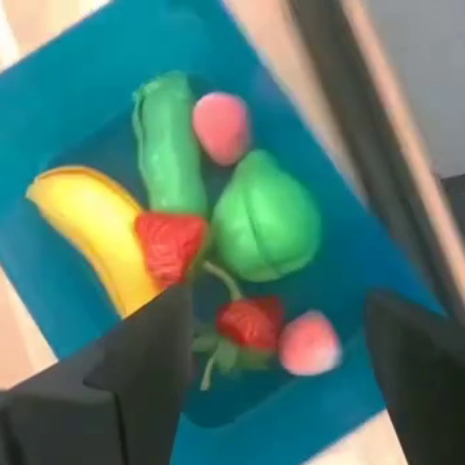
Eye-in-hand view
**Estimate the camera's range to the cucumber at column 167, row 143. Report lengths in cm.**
19.6 cm

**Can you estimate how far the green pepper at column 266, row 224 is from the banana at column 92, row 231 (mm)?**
75 mm

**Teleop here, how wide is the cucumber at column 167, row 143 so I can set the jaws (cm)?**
2.8 cm

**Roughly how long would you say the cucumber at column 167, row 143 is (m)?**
0.063 m

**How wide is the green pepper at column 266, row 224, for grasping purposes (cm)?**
4.7 cm

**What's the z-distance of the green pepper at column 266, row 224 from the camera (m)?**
0.175 m

